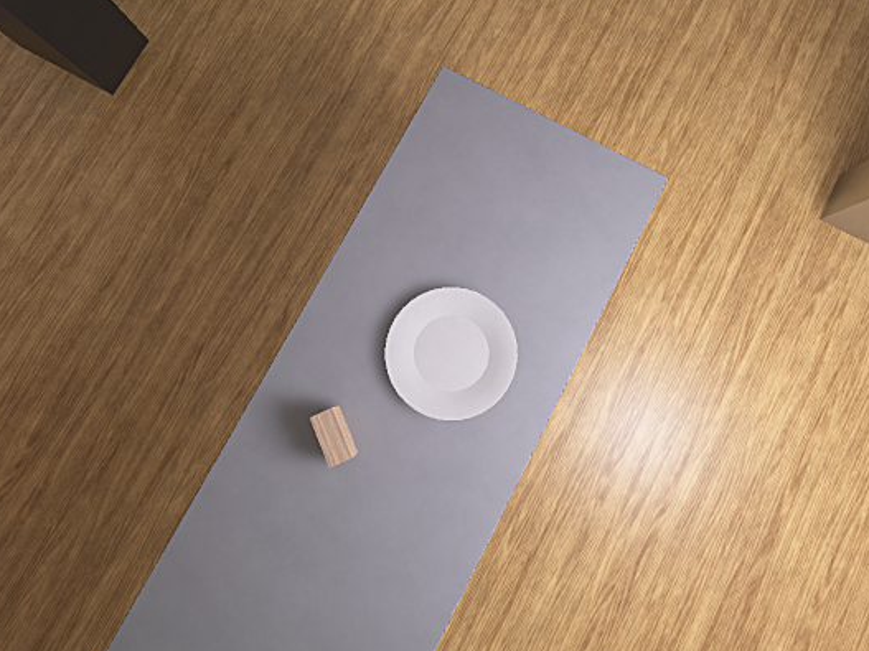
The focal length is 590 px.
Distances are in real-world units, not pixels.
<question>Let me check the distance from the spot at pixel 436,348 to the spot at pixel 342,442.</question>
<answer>25cm</answer>
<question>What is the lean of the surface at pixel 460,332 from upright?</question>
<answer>90°</answer>
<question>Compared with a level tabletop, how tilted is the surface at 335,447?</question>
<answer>1°</answer>
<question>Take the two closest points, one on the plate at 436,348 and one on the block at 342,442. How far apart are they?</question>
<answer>11cm</answer>
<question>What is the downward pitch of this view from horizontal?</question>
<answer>85°</answer>
